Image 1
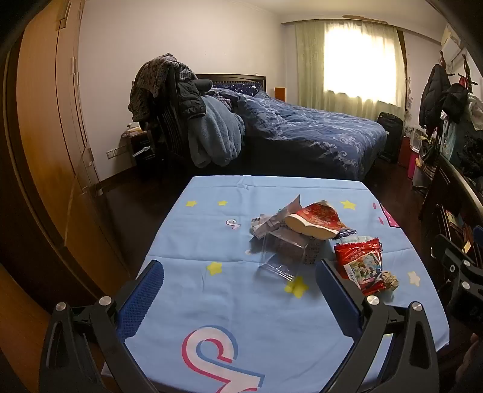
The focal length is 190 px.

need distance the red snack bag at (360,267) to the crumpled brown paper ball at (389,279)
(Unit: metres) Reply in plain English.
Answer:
The vector from the red snack bag at (360,267) to the crumpled brown paper ball at (389,279) has a length of 0.06 m.
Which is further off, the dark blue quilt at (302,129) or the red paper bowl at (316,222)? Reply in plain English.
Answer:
For the dark blue quilt at (302,129) versus the red paper bowl at (316,222), the deeper object is the dark blue quilt.
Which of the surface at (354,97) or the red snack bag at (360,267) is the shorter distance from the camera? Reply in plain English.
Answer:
Comparing the surface at (354,97) with the red snack bag at (360,267), the nearer to the camera is the red snack bag at (360,267).
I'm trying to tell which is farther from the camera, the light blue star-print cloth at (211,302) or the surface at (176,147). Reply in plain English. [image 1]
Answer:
From the camera's viewpoint, the farther of the light blue star-print cloth at (211,302) and the surface at (176,147) is the surface at (176,147).
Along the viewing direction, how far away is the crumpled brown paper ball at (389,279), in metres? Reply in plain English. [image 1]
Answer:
The crumpled brown paper ball at (389,279) is at a depth of 0.20 m.
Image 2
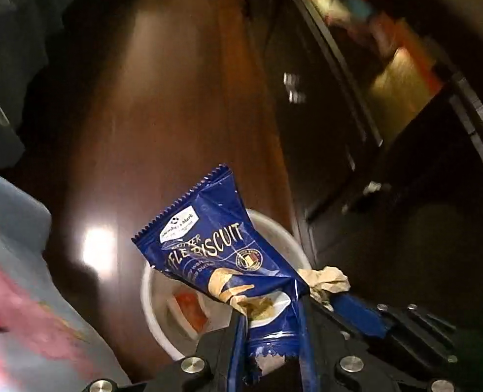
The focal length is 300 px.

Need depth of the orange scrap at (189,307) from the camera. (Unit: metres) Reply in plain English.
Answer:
The distance from the camera to the orange scrap at (189,307) is 0.52 m.
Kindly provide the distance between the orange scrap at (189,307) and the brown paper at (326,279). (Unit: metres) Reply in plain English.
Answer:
The straight-line distance between the orange scrap at (189,307) and the brown paper at (326,279) is 0.39 m.
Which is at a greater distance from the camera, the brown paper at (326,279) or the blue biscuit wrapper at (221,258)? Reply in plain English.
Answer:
Checking the brown paper at (326,279) against the blue biscuit wrapper at (221,258), the farther from the camera turns out to be the brown paper.
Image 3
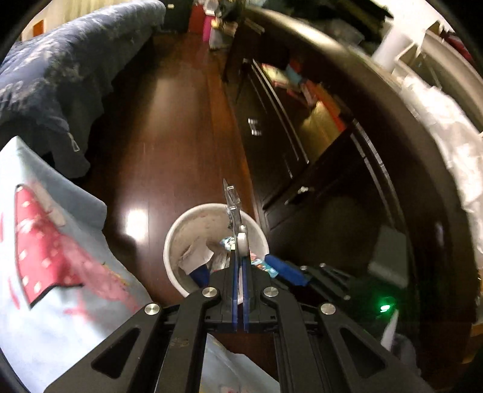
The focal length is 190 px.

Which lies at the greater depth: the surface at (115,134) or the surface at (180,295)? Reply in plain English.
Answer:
Of the surface at (115,134) and the surface at (180,295), the more remote from the camera is the surface at (115,134).
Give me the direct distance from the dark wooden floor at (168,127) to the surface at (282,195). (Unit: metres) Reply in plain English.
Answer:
The distance of the dark wooden floor at (168,127) from the surface at (282,195) is about 0.64 m.
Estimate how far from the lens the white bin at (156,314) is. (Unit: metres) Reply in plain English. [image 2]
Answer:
The camera sees the white bin at (156,314) at a depth of 0.35 m.
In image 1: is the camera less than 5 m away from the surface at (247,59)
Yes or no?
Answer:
yes
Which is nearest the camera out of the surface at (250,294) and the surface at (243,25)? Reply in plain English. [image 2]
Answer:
Of the surface at (250,294) and the surface at (243,25), the lower depth value goes to the surface at (250,294).
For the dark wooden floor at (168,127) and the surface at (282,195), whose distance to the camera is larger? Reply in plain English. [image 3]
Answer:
Of the pair the dark wooden floor at (168,127) and the surface at (282,195), the one farther out is the dark wooden floor at (168,127).
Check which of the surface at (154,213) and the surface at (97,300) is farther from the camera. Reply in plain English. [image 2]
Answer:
Between the surface at (154,213) and the surface at (97,300), the more distant from the lens is the surface at (154,213).
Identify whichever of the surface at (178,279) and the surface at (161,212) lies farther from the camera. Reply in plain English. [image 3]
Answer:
In terms of distance to the camera, between the surface at (178,279) and the surface at (161,212) the larger belongs to the surface at (161,212).
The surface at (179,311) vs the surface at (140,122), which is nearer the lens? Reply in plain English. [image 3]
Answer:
Of the surface at (179,311) and the surface at (140,122), nearest the camera position is the surface at (179,311).
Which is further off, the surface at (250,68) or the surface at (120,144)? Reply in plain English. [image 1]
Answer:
Checking the surface at (250,68) against the surface at (120,144), the farther from the camera turns out to be the surface at (250,68).
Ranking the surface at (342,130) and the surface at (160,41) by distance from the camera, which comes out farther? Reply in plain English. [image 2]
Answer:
Seen from the camera, of the surface at (342,130) and the surface at (160,41) the further one is the surface at (160,41).
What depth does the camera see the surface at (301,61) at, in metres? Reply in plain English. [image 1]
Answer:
The surface at (301,61) appears at a camera distance of 2.60 m.
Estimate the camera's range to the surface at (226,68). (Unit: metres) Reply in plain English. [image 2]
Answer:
Looking through the camera, the surface at (226,68) is about 0.96 m away.
